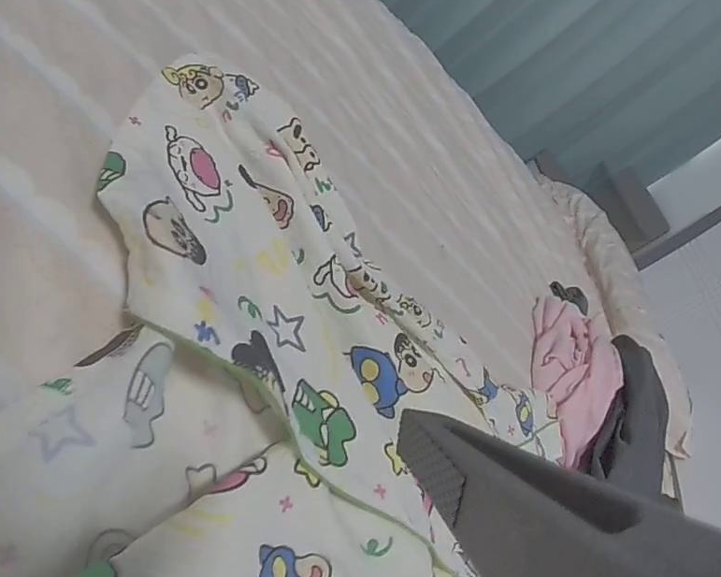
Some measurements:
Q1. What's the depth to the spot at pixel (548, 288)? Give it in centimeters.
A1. 86.1

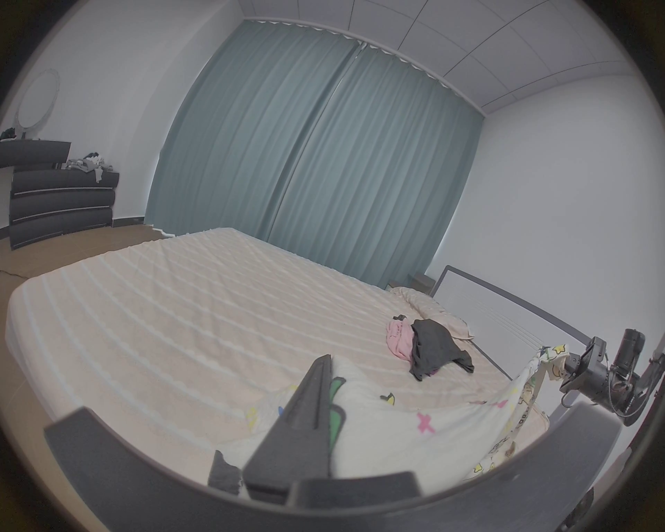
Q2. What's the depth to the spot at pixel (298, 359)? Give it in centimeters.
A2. 42.6

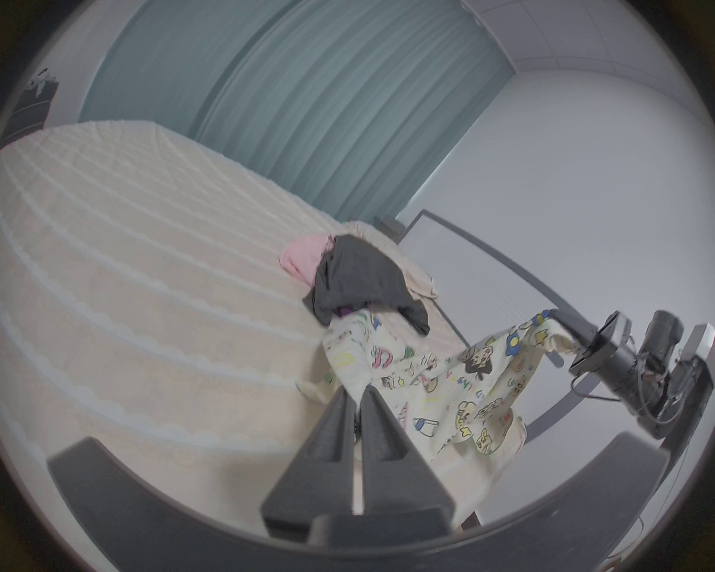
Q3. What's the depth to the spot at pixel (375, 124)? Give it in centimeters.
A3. 119.4

